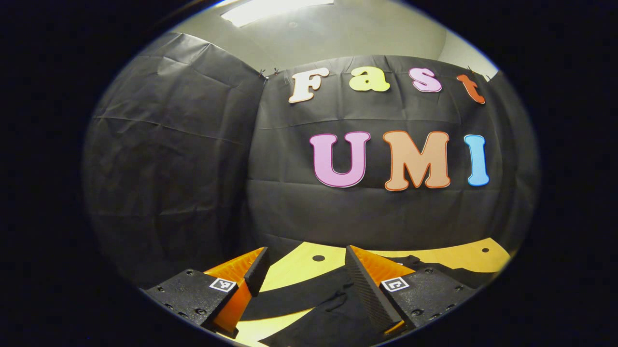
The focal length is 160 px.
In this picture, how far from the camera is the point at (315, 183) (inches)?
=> 28.7
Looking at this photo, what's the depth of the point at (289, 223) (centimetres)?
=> 76.6
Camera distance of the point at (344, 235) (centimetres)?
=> 65.4
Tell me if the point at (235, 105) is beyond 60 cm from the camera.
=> yes
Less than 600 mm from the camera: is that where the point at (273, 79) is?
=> no
